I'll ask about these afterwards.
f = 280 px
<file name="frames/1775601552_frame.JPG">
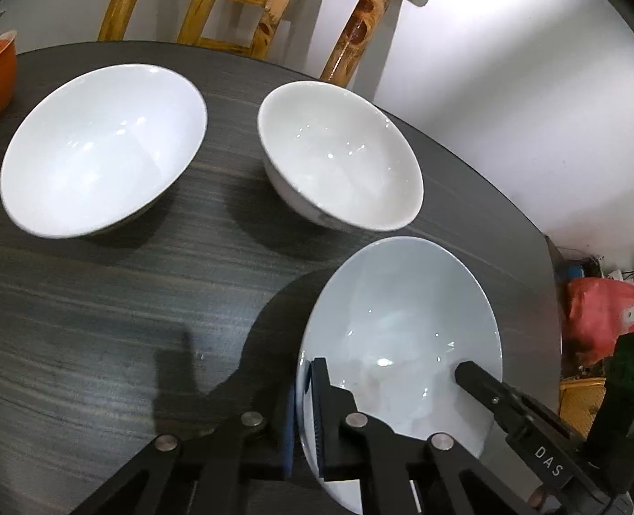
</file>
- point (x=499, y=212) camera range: 36.1 cm
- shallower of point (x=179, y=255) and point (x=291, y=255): Point (x=179, y=255)
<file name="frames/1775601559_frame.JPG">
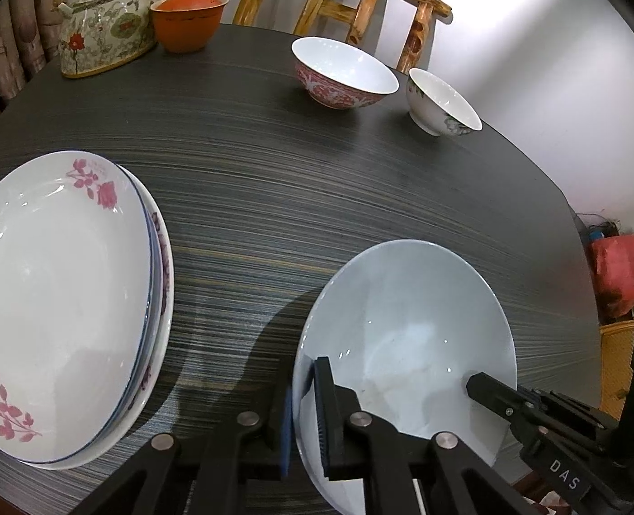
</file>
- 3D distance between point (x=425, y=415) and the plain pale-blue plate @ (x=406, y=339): 5.7 cm
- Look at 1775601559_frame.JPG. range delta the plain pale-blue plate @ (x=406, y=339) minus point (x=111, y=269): 3.7 cm
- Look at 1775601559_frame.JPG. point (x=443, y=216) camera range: 25.4 cm
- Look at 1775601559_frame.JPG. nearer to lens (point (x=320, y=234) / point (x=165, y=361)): Point (x=165, y=361)
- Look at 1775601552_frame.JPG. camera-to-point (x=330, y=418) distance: 7.4 cm
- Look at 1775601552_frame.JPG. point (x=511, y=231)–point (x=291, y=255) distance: 38.7 cm
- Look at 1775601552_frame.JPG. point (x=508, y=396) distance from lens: 12.3 cm
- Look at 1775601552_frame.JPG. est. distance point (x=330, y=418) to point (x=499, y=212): 41.9 cm
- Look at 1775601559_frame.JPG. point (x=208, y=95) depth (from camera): 21.6 cm
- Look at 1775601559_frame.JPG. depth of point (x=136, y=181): 12.7 cm
